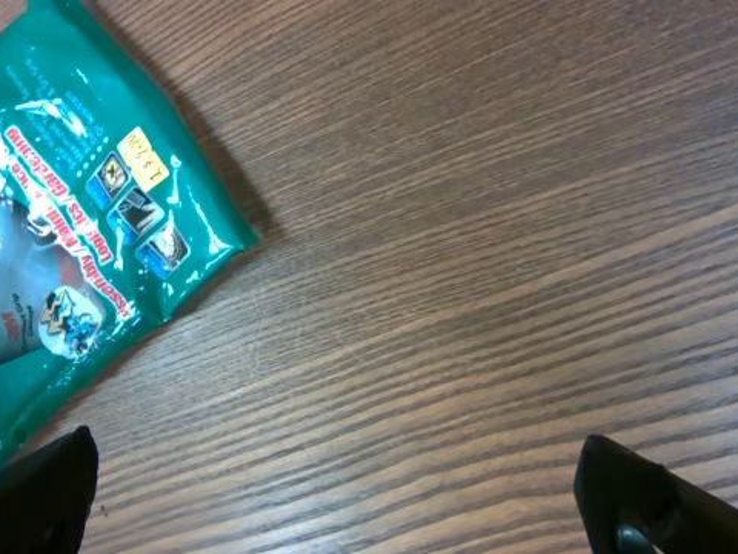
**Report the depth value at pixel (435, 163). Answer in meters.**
0.176 m

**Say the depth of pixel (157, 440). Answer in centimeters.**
20.7 cm

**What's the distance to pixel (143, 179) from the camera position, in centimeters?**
17.7 cm

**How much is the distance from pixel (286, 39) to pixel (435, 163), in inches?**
2.9 in

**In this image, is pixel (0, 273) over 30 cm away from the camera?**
no

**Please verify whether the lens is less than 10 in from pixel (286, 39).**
yes

